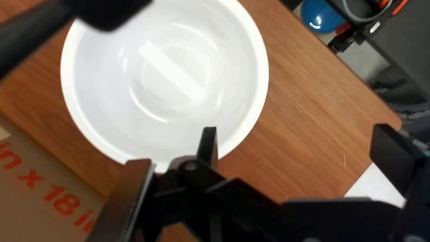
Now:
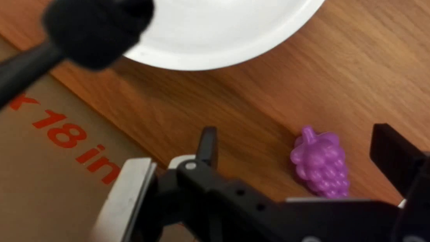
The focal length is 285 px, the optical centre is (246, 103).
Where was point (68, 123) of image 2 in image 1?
[67, 193]
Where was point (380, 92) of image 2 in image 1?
[287, 174]
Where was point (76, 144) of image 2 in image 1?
[73, 211]
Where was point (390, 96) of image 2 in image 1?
[294, 177]
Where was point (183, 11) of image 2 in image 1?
[158, 118]
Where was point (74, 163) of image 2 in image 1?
[72, 227]
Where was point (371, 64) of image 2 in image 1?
[283, 155]
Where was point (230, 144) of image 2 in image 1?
hidden
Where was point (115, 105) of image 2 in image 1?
[101, 178]
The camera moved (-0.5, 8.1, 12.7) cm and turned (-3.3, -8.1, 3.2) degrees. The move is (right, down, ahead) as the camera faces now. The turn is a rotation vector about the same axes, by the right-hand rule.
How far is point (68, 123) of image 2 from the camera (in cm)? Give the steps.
Same point in image 1: (67, 193)
Lens distortion: small
With the camera's turn undone = (67, 193) rotated by (3.3, 8.1, -3.2) degrees = (125, 177)
Shift in x = 125 - 68 = 57 px
Pixels from centre = 125 - 246 = -121 px
Depth = (focal length * move right - pixels from centre * move ahead) / shift = (285 * (-0.5) - (-121) * 12.7) / 57 = (-142.5 - (-1536.7)) / 57 = 1394.2 / 57 = 24.5 cm
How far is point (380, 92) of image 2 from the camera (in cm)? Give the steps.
Same point in image 1: (287, 174)
Lens distortion: small
With the camera's turn undone = (287, 174) rotated by (3.3, 8.1, -3.2) degrees = (332, 155)
Shift in y = 155 - 92 = 63 px
Pixels from centre = 155 - 103 = 52 px
Depth = (focal length * move down - pixels from centre * move ahead) / shift = (285 * 8.1 - 52 * 12.7) / 63 = (2308.5 - 660.4) / 63 = 1648.1 / 63 = 26.2 cm
